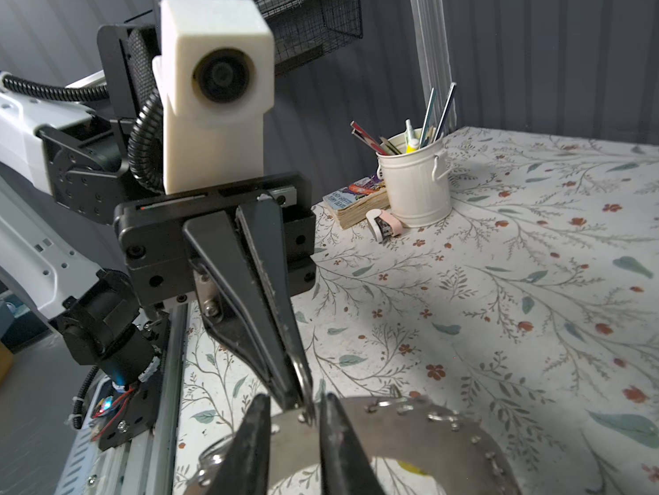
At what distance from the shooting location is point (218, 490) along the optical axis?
2.39 inches

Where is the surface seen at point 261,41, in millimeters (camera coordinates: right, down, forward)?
(-23, -64, 95)

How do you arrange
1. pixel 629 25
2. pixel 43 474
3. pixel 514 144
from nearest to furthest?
1. pixel 43 474
2. pixel 629 25
3. pixel 514 144

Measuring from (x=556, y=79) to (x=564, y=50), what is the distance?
0.04m

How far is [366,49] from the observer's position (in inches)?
26.47

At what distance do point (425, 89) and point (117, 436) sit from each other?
0.87 m

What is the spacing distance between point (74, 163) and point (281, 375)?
8.58 inches

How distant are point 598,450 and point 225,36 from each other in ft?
1.02

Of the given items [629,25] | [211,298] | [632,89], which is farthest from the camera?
[632,89]

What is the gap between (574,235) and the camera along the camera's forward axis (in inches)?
14.75

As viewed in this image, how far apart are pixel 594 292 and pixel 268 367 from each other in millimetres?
339

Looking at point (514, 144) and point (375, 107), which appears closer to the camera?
point (514, 144)

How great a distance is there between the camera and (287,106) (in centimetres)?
64.9

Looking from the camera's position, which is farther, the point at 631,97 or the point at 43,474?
the point at 631,97

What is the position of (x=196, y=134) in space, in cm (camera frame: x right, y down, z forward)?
(-5.9, -4.7, 12.5)

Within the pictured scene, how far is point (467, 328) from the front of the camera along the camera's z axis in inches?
12.60

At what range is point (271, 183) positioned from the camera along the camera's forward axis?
16.3cm

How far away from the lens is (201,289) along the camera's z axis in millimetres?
140

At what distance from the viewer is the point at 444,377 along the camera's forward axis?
28.8cm

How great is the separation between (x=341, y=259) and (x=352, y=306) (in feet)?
0.34

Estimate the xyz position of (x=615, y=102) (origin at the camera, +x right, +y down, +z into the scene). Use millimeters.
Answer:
(424, -204, 494)

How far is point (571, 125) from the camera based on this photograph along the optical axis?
22.11 inches

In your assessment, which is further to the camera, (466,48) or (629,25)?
(466,48)
